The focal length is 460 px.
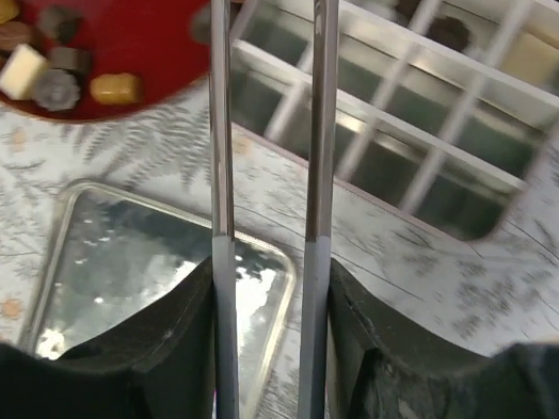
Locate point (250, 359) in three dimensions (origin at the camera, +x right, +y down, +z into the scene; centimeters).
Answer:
(-2.1, 10.5, 32.0)

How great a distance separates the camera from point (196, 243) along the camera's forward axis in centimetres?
32.6

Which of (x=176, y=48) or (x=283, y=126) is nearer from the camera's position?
(x=283, y=126)

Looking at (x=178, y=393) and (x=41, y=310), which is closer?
(x=178, y=393)

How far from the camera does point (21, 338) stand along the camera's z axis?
351mm

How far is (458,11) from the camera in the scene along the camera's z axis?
29.2 cm

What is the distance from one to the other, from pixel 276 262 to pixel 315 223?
0.197 m

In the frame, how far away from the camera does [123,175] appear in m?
0.338

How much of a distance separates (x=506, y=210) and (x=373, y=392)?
0.211 m

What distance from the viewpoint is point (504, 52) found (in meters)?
0.248

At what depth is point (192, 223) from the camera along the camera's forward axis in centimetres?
32.7

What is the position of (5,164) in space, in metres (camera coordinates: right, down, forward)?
(-0.213, -0.035, 0.353)

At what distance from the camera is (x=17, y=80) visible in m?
0.329

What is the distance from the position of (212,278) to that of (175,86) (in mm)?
235

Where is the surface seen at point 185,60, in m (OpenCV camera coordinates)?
(-0.066, -0.105, 0.323)

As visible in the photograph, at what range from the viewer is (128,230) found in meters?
0.335

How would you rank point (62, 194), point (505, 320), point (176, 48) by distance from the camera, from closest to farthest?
point (505, 320)
point (176, 48)
point (62, 194)

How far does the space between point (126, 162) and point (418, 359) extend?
11.96 inches

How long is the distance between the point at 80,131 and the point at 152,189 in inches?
2.83

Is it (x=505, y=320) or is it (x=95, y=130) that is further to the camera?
(x=95, y=130)

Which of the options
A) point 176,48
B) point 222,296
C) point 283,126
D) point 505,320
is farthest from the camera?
point 176,48

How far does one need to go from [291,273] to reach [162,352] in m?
0.244

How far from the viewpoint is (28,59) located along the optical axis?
0.327 m
